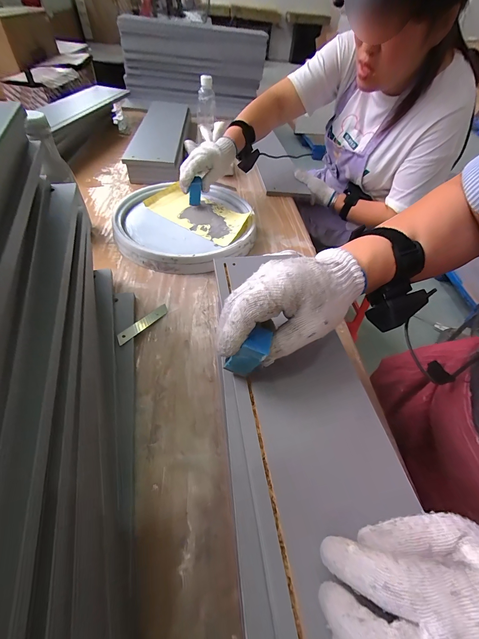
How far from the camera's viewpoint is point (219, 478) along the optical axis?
0.294 metres

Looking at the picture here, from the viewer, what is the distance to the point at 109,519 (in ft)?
0.867

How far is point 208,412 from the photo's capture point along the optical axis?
0.341 metres

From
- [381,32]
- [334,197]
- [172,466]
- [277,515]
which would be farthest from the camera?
[334,197]

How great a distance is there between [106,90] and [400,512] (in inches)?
66.71

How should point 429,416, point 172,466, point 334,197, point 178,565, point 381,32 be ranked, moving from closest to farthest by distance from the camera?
point 178,565, point 172,466, point 429,416, point 381,32, point 334,197

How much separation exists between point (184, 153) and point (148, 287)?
1.941 feet

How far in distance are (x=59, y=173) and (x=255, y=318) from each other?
51.0cm

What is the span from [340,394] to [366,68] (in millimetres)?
658

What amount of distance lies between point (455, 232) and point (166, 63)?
1555mm

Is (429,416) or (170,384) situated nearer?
(170,384)

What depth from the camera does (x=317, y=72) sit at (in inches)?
25.58

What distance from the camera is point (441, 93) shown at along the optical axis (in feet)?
1.865

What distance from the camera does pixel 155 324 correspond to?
0.418m

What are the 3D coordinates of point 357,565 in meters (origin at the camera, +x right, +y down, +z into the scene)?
(0.069, 0.145, 0.157)

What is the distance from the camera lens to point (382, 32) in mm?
473

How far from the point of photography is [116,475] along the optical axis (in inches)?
11.28

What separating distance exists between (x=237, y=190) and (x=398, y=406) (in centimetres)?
66.1

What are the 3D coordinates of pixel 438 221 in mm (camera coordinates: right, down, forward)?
(203, -100, 272)

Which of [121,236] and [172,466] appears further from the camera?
[121,236]

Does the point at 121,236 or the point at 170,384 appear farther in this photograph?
the point at 121,236

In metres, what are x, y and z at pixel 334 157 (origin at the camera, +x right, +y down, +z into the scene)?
(0.277, -0.474, 0.782)

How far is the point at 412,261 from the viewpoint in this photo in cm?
26.4
